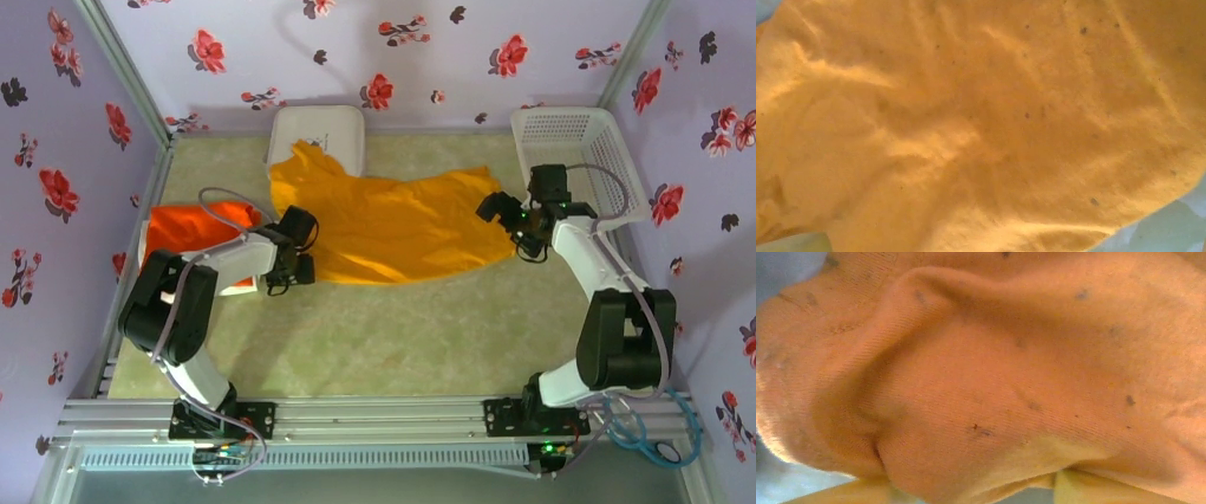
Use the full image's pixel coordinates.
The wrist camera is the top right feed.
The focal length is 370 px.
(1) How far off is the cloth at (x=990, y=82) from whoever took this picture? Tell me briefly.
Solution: 0.210 m, roughly.
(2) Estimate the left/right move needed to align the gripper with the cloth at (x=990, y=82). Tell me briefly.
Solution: 0.013 m to the left, more or less.
